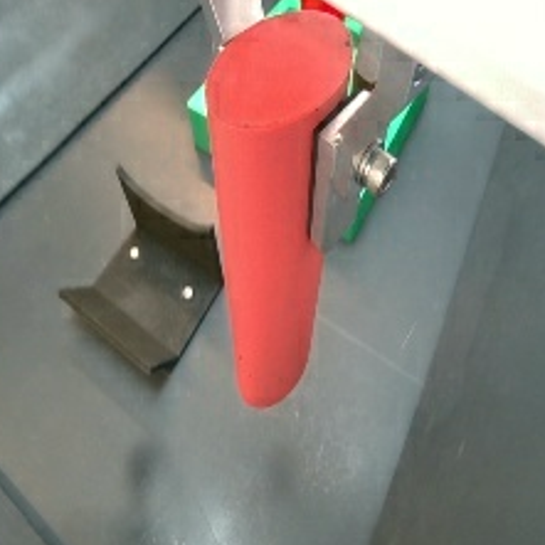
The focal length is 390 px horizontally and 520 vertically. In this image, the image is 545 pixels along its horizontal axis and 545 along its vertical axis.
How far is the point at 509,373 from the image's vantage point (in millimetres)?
292

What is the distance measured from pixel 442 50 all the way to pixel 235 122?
53 mm

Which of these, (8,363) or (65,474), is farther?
(8,363)

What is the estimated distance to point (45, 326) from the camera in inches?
15.62

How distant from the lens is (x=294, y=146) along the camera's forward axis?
10.9 cm

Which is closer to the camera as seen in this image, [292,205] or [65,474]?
[292,205]

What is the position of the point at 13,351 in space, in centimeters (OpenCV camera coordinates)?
(-26.2, 6.0, 38.6)

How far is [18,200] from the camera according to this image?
47.3 centimetres

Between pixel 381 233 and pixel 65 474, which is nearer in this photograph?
pixel 65 474

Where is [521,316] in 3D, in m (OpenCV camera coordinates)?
(0.203, 0.027, 0.312)

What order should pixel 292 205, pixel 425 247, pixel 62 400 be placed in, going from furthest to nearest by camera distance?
1. pixel 425 247
2. pixel 62 400
3. pixel 292 205

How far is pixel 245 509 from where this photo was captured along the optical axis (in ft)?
1.05

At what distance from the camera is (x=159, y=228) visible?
1.326 ft

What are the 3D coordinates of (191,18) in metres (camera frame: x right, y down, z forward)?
(-0.136, -0.320, 0.633)

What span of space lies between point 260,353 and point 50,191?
0.42 m

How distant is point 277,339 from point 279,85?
0.297 feet

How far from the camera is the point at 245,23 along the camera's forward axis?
0.12 meters

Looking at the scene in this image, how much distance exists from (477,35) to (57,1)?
611mm

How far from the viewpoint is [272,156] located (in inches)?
4.31

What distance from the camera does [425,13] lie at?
71 mm

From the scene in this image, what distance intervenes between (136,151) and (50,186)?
111mm

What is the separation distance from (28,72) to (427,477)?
57.2 centimetres

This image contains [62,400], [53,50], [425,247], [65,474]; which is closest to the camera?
[65,474]
